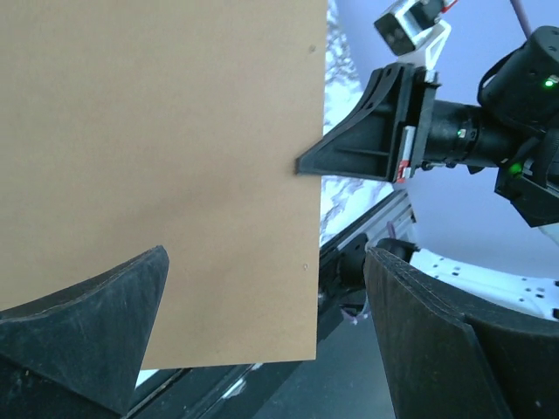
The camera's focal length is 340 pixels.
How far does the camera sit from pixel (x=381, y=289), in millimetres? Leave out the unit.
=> 125
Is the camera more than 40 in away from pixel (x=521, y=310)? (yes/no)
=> No.
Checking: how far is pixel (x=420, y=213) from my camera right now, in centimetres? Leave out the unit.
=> 85.1
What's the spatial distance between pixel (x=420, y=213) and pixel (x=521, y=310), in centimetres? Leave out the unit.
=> 42.7
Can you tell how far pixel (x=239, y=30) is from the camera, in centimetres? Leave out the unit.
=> 27.7
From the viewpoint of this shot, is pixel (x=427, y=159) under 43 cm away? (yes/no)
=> Yes.
